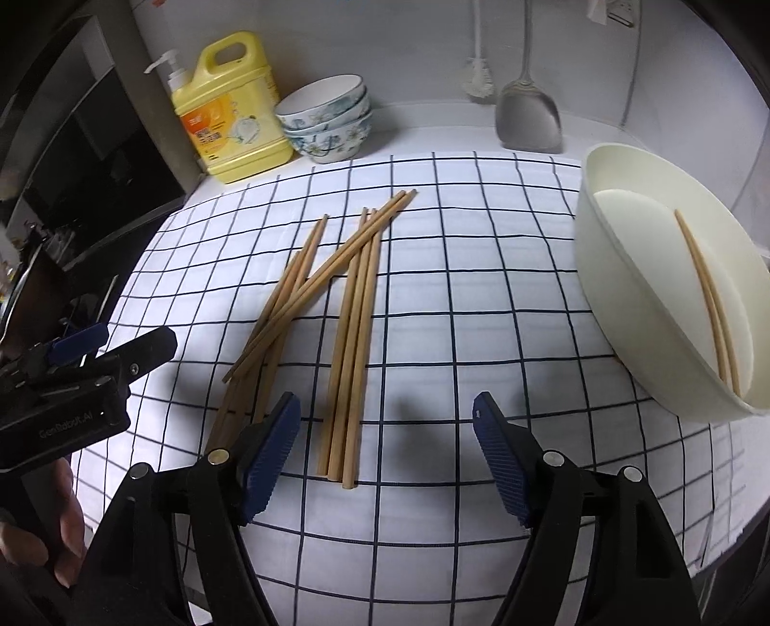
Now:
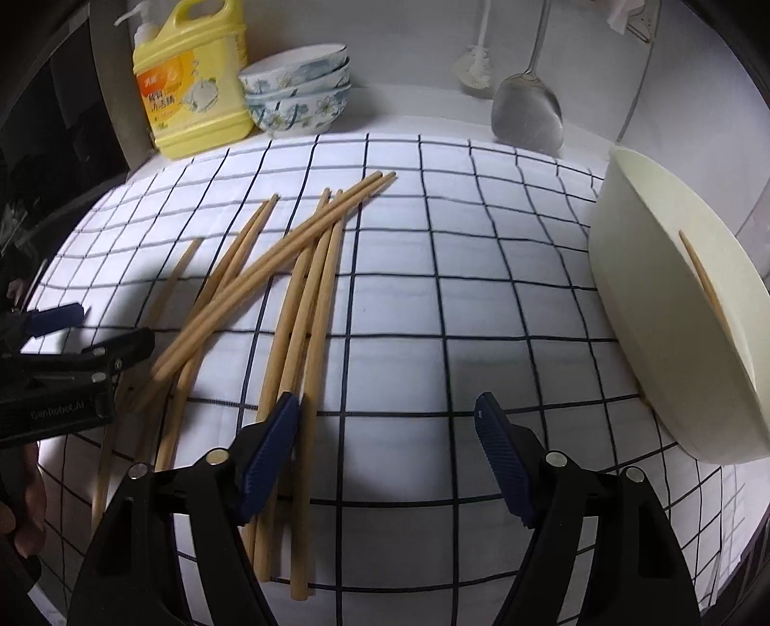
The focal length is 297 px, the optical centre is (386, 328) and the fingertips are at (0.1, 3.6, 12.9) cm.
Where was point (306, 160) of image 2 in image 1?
[345, 183]
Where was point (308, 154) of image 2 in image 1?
[346, 178]
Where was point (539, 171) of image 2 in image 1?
[536, 171]
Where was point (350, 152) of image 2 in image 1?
[379, 174]
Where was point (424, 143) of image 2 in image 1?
[437, 159]
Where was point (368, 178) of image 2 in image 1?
[395, 197]
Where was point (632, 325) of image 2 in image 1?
[603, 300]
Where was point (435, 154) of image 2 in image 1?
[447, 168]
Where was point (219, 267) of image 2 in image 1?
[291, 274]
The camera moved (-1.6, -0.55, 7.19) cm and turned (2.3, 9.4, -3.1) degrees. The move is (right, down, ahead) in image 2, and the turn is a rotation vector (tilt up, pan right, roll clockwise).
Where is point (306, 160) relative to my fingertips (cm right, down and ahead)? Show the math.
Match in image 1: (345, 183)
Lens distortion: too large to triangulate
Estimated depth ~ 22.3 cm
Right of the camera ~ -7.0 cm
Down from the camera ~ -14.7 cm
From the fingertips = (right, down, depth) - fingertips = (-7.0, -14.7, 22.3) - (0.1, 3.6, 12.9) = (-7.1, -18.3, 9.4) cm
Is that point where the fingertips would close? no
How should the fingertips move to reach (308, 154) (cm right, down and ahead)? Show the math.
Match in image 1: (346, 178)
Lens distortion: too large to triangulate
Estimated depth ~ 22.5 cm
Right of the camera ~ -6.9 cm
Down from the camera ~ -15.5 cm
From the fingertips = (right, down, depth) - fingertips = (-6.9, -15.5, 22.5) - (0.1, 3.6, 12.9) = (-7.0, -19.1, 9.6) cm
Is that point where the fingertips would close? no
